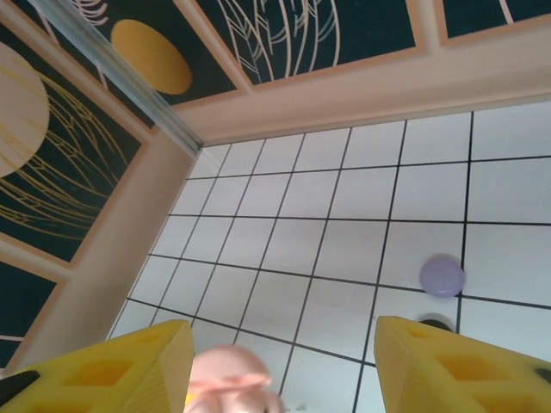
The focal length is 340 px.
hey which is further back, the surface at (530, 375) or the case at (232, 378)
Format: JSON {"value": "case at (232, 378)"}
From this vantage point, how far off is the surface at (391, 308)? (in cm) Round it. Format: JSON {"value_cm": 43}
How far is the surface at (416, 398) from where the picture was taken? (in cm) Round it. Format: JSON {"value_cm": 7}
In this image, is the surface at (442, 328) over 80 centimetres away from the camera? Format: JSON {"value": false}
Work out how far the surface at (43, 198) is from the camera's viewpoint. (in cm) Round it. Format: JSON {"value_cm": 64}
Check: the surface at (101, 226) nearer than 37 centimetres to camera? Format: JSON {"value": false}
